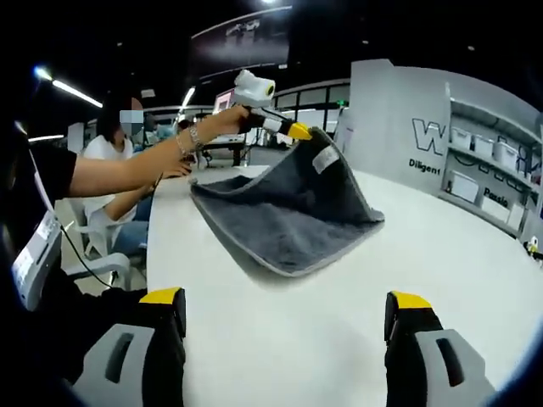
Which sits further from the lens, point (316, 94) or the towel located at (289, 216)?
point (316, 94)

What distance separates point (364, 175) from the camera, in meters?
1.004

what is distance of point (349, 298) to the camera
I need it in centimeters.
15.4

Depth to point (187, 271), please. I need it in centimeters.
17.0

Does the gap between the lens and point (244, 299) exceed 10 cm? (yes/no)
Yes.

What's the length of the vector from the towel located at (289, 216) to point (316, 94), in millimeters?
4476

